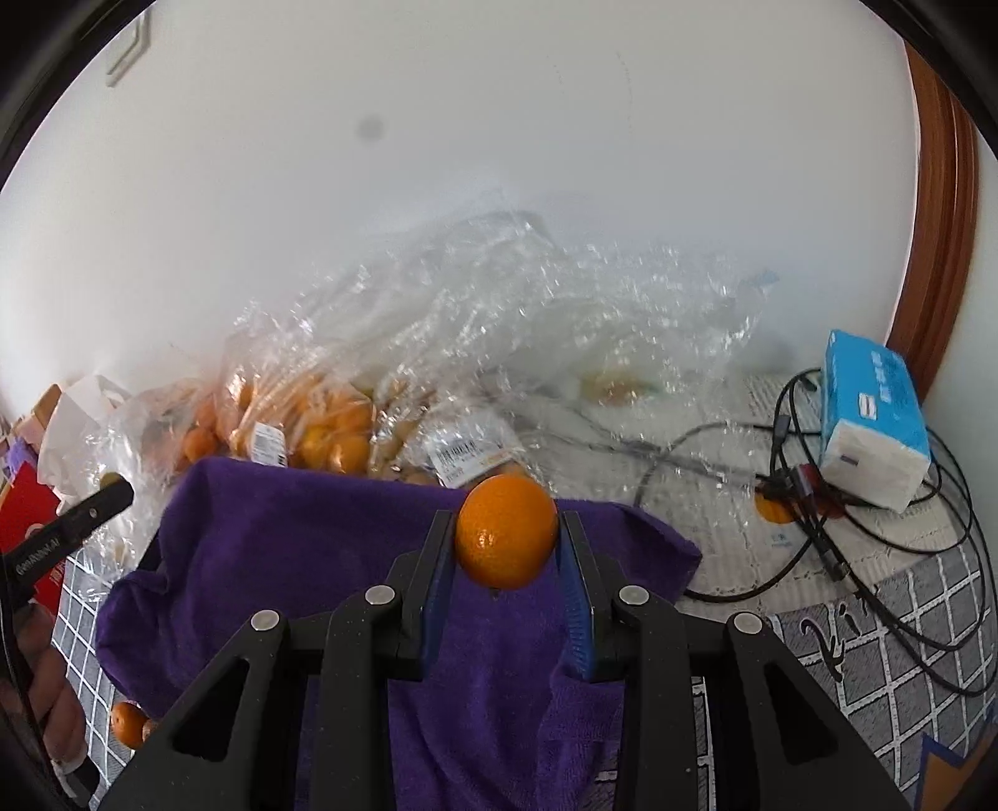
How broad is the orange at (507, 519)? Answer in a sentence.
A gripper closing on the orange at (507, 519) needs an opening of about 29 mm.
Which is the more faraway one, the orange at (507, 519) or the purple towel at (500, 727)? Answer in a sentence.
Of the orange at (507, 519) and the purple towel at (500, 727), the one sitting further away is the purple towel.
